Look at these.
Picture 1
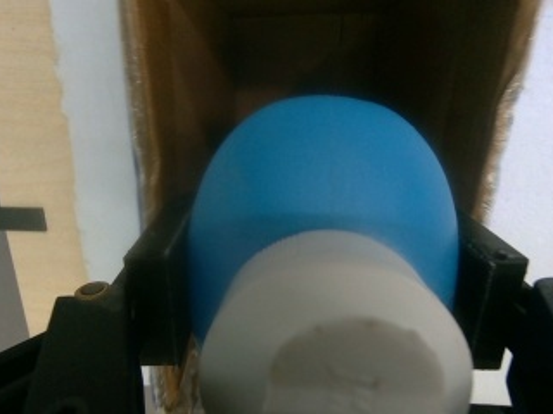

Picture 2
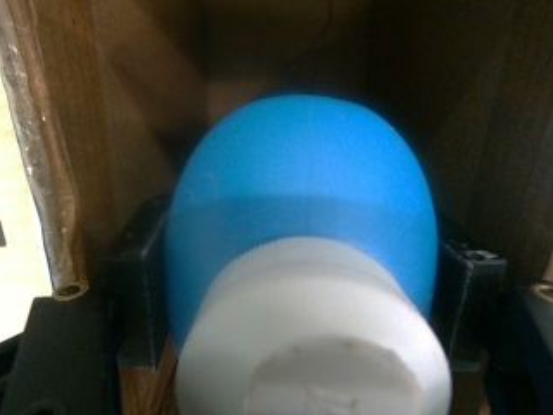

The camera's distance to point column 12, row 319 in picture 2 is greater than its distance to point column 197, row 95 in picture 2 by 4 in.
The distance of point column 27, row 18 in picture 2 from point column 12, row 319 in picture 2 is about 13 in.
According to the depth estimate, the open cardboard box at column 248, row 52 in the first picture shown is 10 in from the camera.
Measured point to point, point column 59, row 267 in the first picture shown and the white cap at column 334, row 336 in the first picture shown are 13 in apart.
